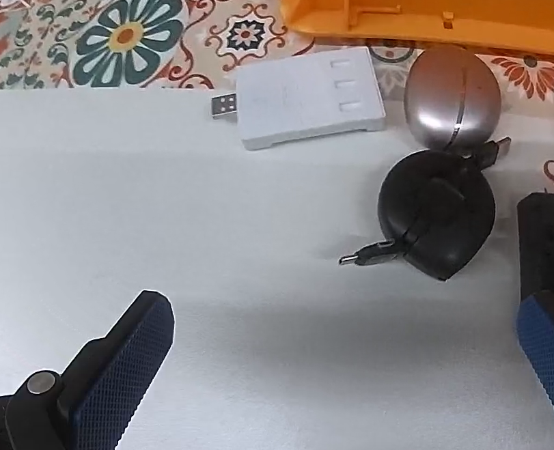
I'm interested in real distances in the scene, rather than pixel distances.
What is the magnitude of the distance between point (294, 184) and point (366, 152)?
0.041m

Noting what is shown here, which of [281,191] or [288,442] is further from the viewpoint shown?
[281,191]

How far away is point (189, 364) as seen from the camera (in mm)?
197

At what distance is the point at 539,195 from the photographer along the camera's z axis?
0.174 m

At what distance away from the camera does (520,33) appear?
0.203 metres

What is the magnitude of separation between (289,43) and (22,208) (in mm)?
204

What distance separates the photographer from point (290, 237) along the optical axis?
20.7 cm

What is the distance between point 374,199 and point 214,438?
0.144 m

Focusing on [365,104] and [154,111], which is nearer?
[365,104]

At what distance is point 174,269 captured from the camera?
211mm

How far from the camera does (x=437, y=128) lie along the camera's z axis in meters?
0.187

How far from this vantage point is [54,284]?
220 millimetres

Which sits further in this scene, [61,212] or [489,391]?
[61,212]

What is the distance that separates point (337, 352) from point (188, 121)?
0.150 meters

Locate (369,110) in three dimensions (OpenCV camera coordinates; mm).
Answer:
(46, -58, 204)

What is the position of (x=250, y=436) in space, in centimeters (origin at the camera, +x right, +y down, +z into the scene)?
(-1.6, 10.1, 18.2)

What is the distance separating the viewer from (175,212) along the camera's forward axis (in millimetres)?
220

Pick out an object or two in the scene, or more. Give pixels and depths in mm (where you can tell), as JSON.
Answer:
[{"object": "black heart-shaped cable reel", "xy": [436, 218]}, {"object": "white cloth", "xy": [214, 395], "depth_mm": 191}, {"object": "patterned tile runner", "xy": [112, 13], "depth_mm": 278}, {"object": "silver egg-shaped case", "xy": [453, 105], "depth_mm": 184}]
